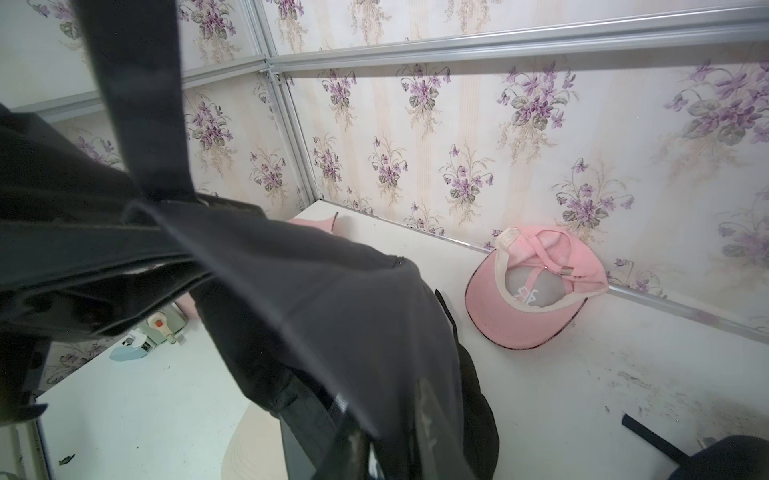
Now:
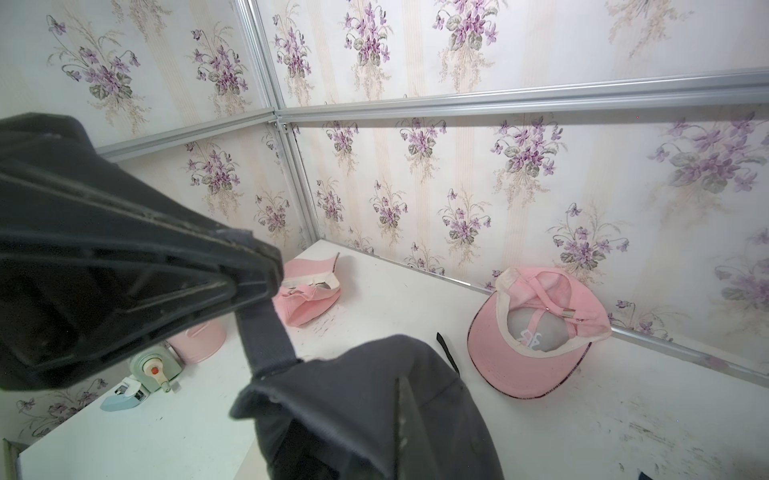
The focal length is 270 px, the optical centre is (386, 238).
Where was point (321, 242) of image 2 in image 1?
[319, 203]
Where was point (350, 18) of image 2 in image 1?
out of view
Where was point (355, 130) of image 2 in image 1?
[352, 80]
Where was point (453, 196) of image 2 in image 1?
[455, 152]
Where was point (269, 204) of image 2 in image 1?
[264, 162]
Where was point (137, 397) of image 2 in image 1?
[144, 348]
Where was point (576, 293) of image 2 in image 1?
[576, 251]
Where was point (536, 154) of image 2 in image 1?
[545, 104]
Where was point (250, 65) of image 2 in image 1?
[236, 5]
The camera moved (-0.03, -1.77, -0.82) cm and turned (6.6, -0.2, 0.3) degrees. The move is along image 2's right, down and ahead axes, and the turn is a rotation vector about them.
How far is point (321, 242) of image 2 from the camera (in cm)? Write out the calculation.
Match in image 1: (319, 203)
Lens distortion: small
Corrected for the turn = (319, 203) rotated by (-6.6, 0.2, -0.3) degrees = (320, 235)
Parallax in y = 235 - 242 = -7 px, too small to triangulate
Depth ≈ 92.1 cm
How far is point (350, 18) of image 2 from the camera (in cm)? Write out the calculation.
Match in image 1: out of view, so can't triangulate
Depth ≈ 56.0 cm
